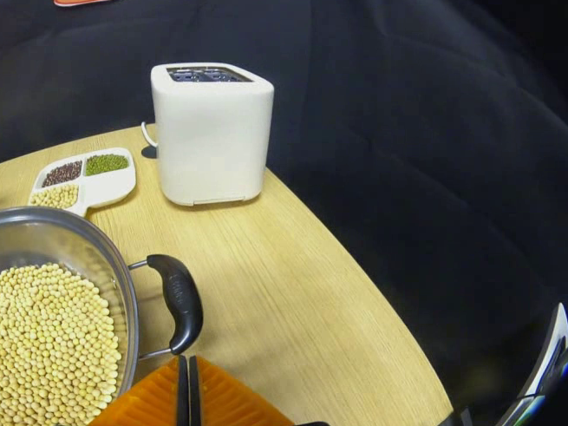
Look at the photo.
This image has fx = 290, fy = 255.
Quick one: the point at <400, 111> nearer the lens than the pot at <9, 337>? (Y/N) N
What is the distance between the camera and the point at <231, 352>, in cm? approx. 18.4 cm
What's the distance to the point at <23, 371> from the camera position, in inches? approx. 4.0 in
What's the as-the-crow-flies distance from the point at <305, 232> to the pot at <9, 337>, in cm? approx. 31.8 cm
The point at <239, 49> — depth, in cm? approx. 56.6 cm
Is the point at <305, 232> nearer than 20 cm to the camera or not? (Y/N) N
